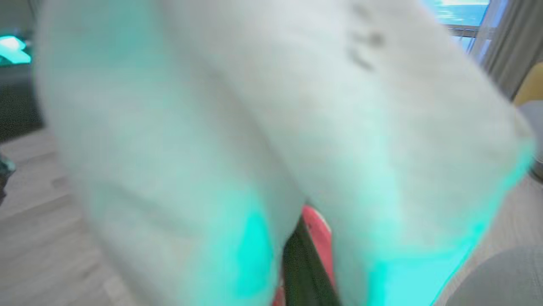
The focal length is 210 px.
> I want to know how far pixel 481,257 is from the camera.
About 0.722 m.
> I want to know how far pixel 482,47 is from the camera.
About 2.566 m.
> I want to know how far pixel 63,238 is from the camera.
About 0.662 m.
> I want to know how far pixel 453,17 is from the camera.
About 2.722 m.
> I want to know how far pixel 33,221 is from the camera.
About 0.717 m.
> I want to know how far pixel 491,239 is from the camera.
About 0.781 m.
